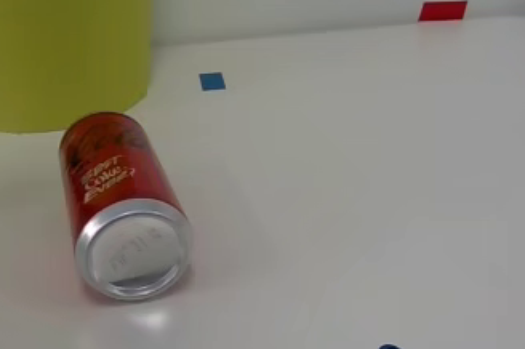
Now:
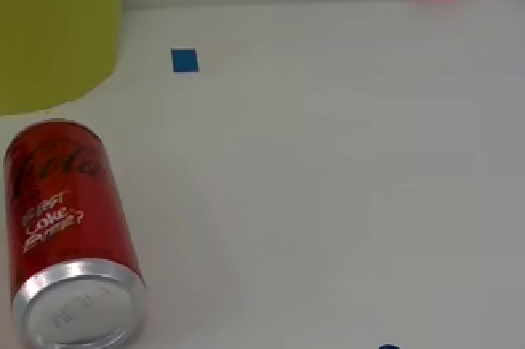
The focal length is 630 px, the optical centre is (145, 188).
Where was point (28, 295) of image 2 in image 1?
[89, 235]
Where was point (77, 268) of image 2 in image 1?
[132, 208]
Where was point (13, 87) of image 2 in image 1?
[60, 104]
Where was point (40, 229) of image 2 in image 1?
[98, 184]
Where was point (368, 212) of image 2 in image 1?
[390, 183]
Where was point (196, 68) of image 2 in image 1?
[222, 86]
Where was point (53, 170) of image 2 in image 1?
[105, 143]
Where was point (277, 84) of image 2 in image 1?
[298, 93]
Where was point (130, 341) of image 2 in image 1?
[180, 289]
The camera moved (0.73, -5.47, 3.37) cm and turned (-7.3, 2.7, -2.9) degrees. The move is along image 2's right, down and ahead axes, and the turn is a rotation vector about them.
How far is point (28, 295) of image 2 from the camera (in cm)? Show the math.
Match in image 1: (89, 235)
Lens distortion: small
With the camera's turn undone = (89, 235) rotated by (7.3, -2.7, 2.9) degrees = (59, 151)
Shift in y = 151 - 295 = -144 px
Pixels from centre = 151 - 188 = -37 px
Depth = (focal length * move down - pixels from centre * move ahead) / shift = (630 * (-5.47) - (-37) * 3.37) / (-144) = (-3446.1 - (-124.69)) / (-144) = -3321.41 / (-144) = 23.1 cm
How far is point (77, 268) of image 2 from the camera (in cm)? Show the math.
Match in image 1: (132, 208)
Lens distortion: small
With the camera's turn undone = (132, 208) rotated by (7.3, -2.7, 2.9) degrees = (103, 126)
Shift in y = 126 - 268 = -142 px
Pixels from centre = 126 - 188 = -62 px
Depth = (focal length * move down - pixels from centre * move ahead) / shift = (630 * (-5.47) - (-62) * 3.37) / (-142) = (-3446.1 - (-208.94)) / (-142) = -3237.16 / (-142) = 22.8 cm
